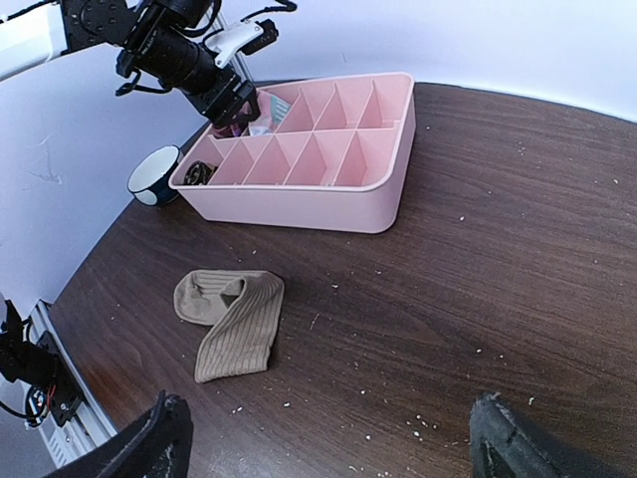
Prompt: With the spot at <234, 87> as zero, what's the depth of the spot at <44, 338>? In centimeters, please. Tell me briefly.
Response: 6.8 cm farther.

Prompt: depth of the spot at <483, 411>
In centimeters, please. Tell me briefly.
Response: Close to 8.5 cm.

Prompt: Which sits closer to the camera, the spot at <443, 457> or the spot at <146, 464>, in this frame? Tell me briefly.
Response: Closer: the spot at <146, 464>

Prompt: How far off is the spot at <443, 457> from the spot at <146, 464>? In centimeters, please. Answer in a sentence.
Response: I'd say 24.1 cm.

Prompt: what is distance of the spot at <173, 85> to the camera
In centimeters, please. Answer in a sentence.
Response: It's about 33.7 cm away.

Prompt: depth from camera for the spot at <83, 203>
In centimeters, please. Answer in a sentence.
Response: The camera is 56.9 cm from the spot at <83, 203>.

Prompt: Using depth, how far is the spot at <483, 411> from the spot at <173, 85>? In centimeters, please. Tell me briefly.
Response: Roughly 40.5 cm in a straight line.

